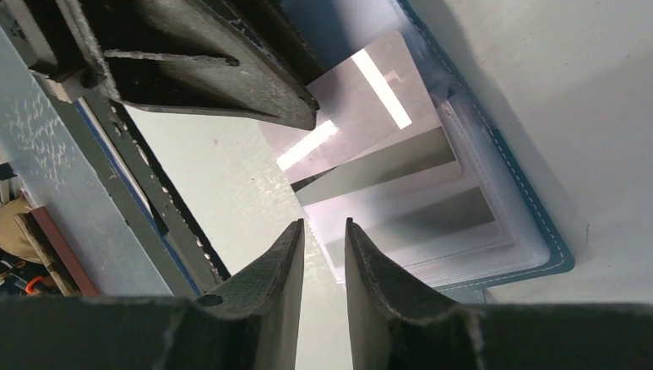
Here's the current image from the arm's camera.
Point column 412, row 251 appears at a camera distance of 0.148 m.
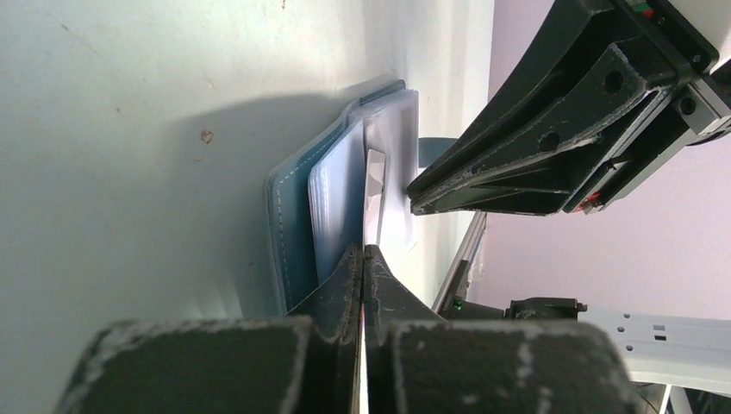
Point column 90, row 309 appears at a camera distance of 0.082 m.
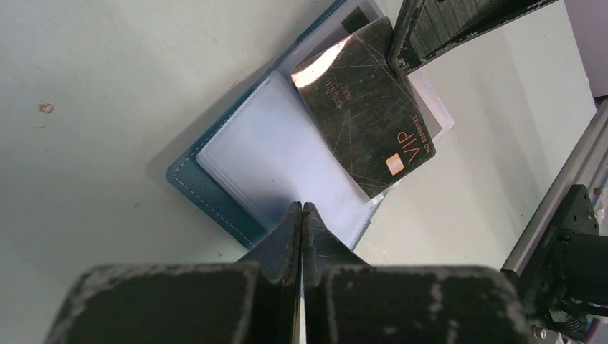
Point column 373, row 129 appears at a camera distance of 0.164 m.
